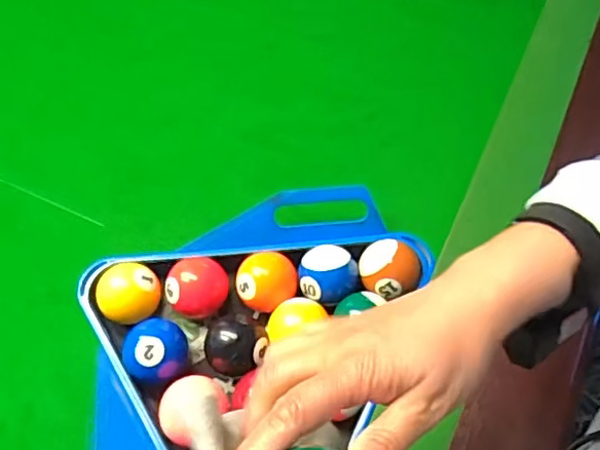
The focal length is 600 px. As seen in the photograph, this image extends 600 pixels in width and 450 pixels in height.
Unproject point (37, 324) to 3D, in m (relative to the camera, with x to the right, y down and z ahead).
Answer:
(-0.253, 0.096, 0.582)

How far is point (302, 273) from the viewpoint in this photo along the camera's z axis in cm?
53.9

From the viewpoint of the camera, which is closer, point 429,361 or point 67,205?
point 429,361

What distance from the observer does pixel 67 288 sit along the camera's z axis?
23.57 inches

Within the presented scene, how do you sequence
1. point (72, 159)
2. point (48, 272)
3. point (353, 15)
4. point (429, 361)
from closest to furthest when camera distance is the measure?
1. point (429, 361)
2. point (48, 272)
3. point (72, 159)
4. point (353, 15)

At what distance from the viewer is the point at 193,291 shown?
1.781 ft

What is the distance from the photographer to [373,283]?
0.532 meters

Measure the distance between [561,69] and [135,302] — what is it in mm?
537

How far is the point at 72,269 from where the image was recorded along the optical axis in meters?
0.608

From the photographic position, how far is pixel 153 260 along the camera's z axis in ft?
1.873

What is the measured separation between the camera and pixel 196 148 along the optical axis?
66.8cm

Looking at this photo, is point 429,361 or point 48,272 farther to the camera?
point 48,272

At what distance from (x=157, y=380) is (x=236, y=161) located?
26.6cm

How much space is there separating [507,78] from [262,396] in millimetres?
549

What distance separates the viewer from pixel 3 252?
24.48 inches

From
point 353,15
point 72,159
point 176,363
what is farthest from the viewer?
point 353,15

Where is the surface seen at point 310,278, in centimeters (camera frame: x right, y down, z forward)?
(1.0, 4.8, 53.3)

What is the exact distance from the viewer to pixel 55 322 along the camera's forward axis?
1.909 feet

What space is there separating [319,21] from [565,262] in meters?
0.547

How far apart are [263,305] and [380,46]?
1.207 ft

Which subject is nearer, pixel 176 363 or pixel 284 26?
pixel 176 363

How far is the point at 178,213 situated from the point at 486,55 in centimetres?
40.7

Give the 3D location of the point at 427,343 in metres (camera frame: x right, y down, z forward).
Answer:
(0.062, 0.057, 0.287)
